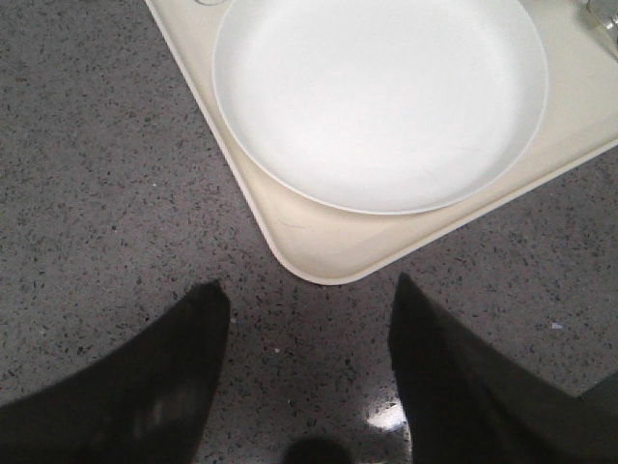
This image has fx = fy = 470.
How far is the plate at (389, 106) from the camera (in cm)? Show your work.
Real size ≈ 17.6 cm
Edges: (219, 107), (545, 107)
Apparent size = 545 - 219 = 326 px
Distance = focal length × real size / apparent size = 470 × 17.6 / 326 = 25.4 cm
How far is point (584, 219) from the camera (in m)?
0.251
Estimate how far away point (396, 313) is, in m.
0.123
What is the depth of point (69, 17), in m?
0.301
